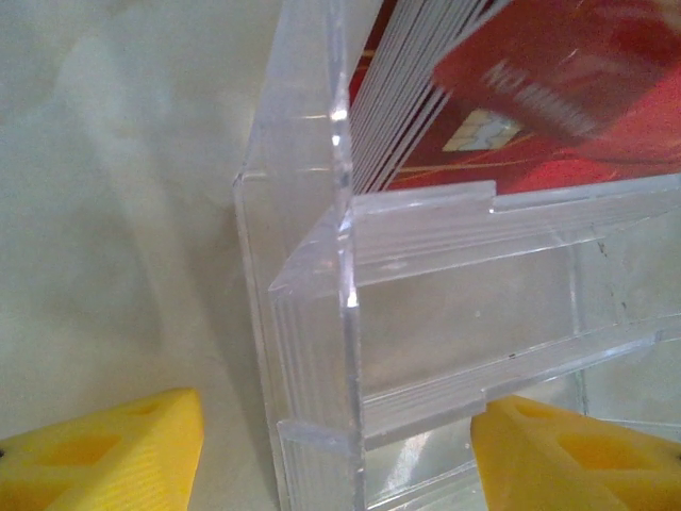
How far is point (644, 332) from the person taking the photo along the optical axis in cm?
15.1

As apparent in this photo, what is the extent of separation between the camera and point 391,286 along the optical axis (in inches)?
4.56

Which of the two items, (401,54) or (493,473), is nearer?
(401,54)

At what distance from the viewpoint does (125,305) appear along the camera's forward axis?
92 millimetres

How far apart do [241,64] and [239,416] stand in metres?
0.085

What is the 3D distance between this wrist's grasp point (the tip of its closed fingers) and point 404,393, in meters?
0.030

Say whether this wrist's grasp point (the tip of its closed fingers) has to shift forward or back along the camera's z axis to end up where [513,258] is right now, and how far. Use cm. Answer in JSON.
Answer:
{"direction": "forward", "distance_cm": 3.7}

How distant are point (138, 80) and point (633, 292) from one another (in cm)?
17.3

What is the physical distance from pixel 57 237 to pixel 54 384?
3.1cm

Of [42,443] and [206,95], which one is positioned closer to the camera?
[42,443]

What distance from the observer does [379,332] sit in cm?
11.5

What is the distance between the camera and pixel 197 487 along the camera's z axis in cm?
10.0

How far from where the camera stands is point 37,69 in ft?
0.277

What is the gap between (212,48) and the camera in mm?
96

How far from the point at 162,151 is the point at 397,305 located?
2.80 inches

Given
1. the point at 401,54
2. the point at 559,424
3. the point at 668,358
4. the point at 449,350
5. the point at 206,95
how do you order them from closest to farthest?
the point at 401,54 < the point at 559,424 < the point at 206,95 < the point at 449,350 < the point at 668,358

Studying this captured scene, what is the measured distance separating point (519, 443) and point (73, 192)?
0.100 m

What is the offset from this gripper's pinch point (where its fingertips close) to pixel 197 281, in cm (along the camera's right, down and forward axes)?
(-3.3, -2.9, 0.4)

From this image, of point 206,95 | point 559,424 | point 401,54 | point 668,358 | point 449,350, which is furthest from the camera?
point 668,358

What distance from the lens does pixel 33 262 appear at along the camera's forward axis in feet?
0.281

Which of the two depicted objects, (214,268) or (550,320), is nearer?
(214,268)

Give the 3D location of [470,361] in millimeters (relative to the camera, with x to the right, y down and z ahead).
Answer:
(42, 31, 127)

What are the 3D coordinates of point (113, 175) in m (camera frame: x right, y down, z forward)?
(-0.048, -0.018, 0.090)

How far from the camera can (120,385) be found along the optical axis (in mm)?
93

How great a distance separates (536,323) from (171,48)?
0.130m

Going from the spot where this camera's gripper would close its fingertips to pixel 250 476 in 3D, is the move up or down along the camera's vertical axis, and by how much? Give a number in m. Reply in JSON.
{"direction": "down", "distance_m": 0.020}

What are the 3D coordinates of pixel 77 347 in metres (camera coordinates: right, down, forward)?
(-0.055, 0.019, 0.089)
